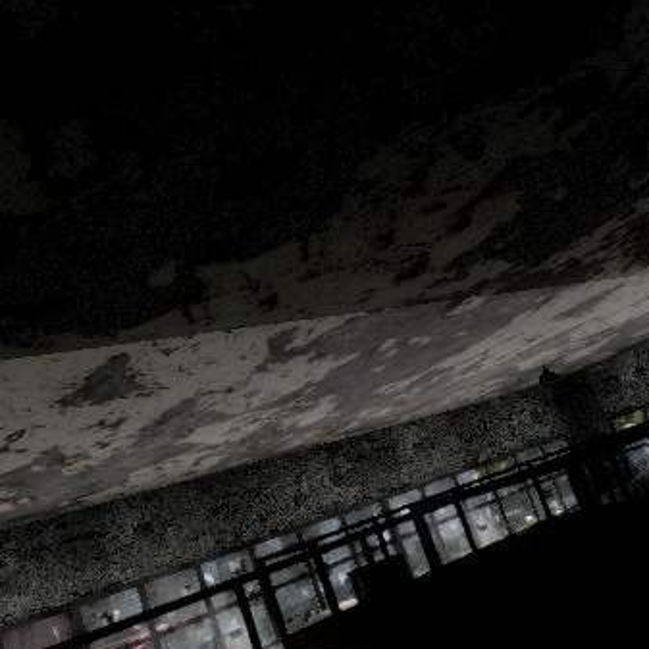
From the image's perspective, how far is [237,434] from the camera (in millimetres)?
11177

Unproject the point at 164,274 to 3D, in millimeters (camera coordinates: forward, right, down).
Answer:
(4723, -1149, -333)

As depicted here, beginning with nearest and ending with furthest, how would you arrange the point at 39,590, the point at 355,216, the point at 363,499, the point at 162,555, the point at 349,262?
the point at 355,216 → the point at 349,262 → the point at 39,590 → the point at 162,555 → the point at 363,499

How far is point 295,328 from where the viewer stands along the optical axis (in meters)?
6.78

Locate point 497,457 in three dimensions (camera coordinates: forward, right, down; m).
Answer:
(18.75, 5.51, 4.21)

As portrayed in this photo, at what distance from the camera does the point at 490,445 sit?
1875cm

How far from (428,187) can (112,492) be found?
10223 mm

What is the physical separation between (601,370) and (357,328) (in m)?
15.7

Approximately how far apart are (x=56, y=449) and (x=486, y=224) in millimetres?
6075

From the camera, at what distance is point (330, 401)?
36.6 ft

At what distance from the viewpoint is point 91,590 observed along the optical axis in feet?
40.9

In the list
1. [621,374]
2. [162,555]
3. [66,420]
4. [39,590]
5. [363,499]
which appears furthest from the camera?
[621,374]

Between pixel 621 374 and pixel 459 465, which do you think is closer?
pixel 459 465

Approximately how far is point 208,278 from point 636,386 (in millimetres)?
18075

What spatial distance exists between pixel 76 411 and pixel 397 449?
458 inches

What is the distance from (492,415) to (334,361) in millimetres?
12200

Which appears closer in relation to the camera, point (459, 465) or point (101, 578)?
point (101, 578)

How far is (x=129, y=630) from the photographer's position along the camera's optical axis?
18.0 meters

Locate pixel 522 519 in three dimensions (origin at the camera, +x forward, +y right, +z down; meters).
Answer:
(42.11, 14.43, 14.06)

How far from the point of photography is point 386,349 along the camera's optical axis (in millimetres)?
8941

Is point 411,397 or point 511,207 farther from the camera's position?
point 411,397

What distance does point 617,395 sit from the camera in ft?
64.9

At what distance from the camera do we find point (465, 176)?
15.8 feet
